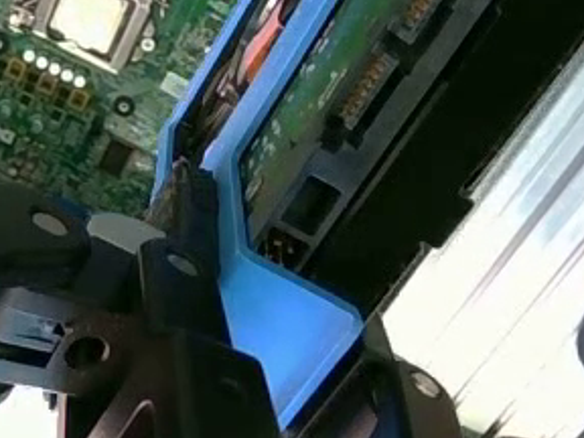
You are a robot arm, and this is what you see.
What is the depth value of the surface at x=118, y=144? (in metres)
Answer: 0.453 m.
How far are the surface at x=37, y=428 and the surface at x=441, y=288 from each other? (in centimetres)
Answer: ~29.7 cm
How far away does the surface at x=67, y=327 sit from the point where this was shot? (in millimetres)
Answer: That's 102 mm.
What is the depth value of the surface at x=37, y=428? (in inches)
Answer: 21.6 in from the camera.
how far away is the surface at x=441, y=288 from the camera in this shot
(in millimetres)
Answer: The surface at x=441, y=288 sits about 532 mm away.
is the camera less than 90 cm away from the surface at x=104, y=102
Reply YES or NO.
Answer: YES
